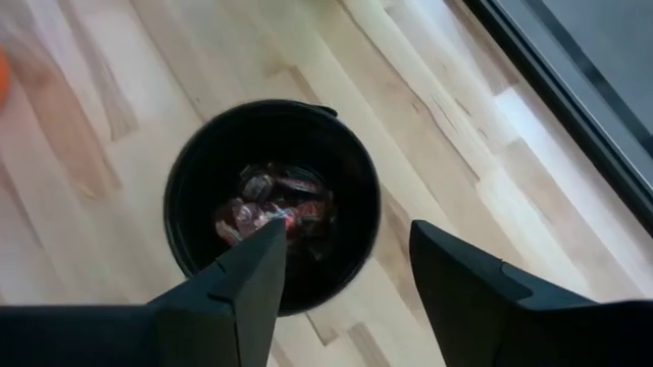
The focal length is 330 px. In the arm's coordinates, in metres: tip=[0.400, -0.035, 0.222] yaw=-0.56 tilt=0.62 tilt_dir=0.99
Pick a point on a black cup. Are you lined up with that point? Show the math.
Black cup: pixel (191, 172)
Where the gripper would land if it went straight down: (335, 255)
Gap right in the image ≈ -0.106 m
Gap up in the image ≈ 0.056 m
Image right, in the arm's axes = (cos(yaw), sin(yaw)) = (cos(-0.56), sin(-0.56)) = (0.847, -0.531)
Image up, in the arm's axes = (-sin(yaw), cos(yaw)) = (0.531, 0.847)
Move = gap right × image right + gap up × image up = -0.106 × (0.847, -0.531) + 0.056 × (0.531, 0.847) = (-0.060, 0.104) m
New position = tip + move = (0.400, -0.035) + (-0.060, 0.104) = (0.340, 0.069) m
Distance to move = √((-0.060)² + 0.104²) = 0.120 m
Lined up (within 0.02 m)? 0.120 ≥ 0.02, so no
